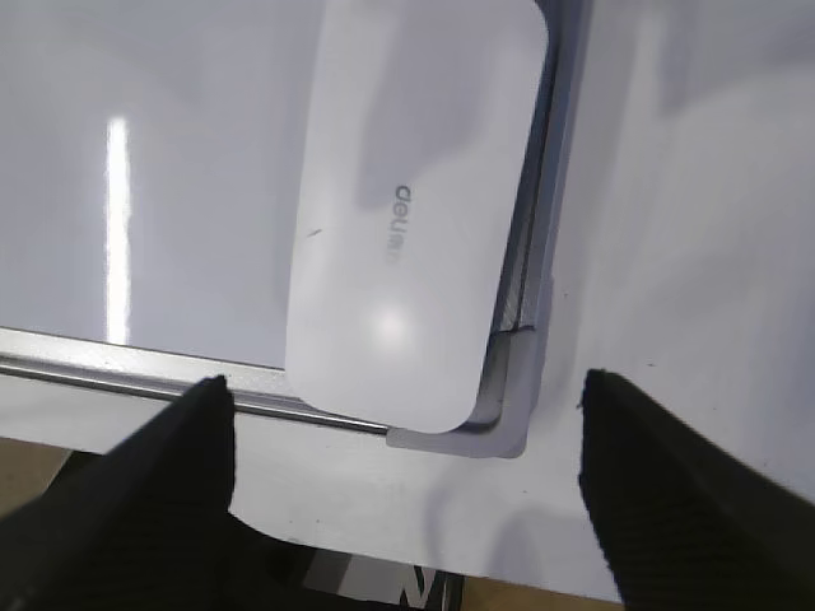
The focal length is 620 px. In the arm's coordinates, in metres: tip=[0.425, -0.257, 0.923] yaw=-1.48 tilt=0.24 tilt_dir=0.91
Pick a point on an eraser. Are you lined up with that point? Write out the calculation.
Eraser: pixel (414, 209)
Spot straight below the gripper: (439, 315)
Offset right in the image ≈ -0.007 m
Offset up in the image ≈ 0.031 m
Image right, in the arm's axes = (cos(yaw), sin(yaw)) = (cos(-1.48), sin(-1.48)) = (0.091, -0.996)
Image up, in the arm's axes = (-sin(yaw), cos(yaw)) = (0.996, 0.091)
Move = offset right * image right + offset up * image up = -0.007 * (0.091, -0.996) + 0.031 * (0.996, 0.091) = (0.030, 0.010) m
Target = tip + move = (0.425, -0.257) + (0.030, 0.010) = (0.455, -0.247) m
Length of the move = sqrt(0.030^2 + 0.010^2) = 0.032 m
Lined up (within 0.02 m)? 0.032 >= 0.02, so no
